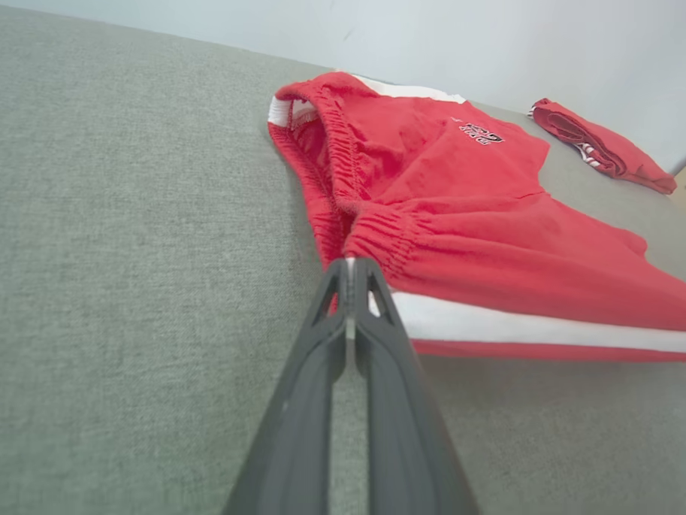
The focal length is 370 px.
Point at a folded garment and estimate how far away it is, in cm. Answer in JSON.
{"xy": [602, 147], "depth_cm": 48.2}
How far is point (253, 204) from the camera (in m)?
0.210
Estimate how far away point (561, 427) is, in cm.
19.9
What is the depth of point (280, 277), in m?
0.186
